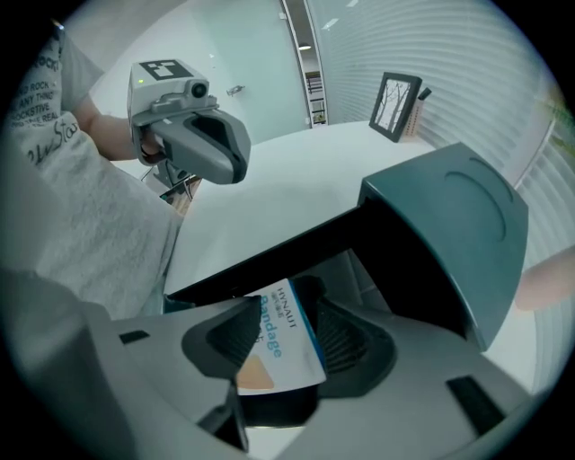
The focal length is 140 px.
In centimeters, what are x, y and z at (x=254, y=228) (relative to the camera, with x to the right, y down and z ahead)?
(-5.0, -0.1, 19.1)

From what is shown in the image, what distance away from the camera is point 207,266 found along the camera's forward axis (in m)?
0.176

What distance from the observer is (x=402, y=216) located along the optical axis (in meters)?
0.075

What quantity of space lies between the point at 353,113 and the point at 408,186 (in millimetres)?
744

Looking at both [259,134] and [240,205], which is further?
[259,134]

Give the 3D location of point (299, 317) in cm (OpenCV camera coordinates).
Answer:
(0.8, 6.9, 9.4)

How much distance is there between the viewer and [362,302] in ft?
0.419

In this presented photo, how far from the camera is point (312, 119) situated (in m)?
1.499

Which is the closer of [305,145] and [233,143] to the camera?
[233,143]

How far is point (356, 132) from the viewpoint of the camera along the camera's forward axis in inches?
11.00

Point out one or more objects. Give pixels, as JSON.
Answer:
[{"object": "small package", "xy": [280, 346]}]

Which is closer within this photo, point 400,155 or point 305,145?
point 400,155

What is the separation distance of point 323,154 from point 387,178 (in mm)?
196

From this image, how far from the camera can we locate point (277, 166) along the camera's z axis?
0.865ft

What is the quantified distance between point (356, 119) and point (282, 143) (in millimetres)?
516

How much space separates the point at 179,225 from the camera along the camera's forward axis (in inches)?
9.24

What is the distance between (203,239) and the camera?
20.6 centimetres

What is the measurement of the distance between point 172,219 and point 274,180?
0.702 ft
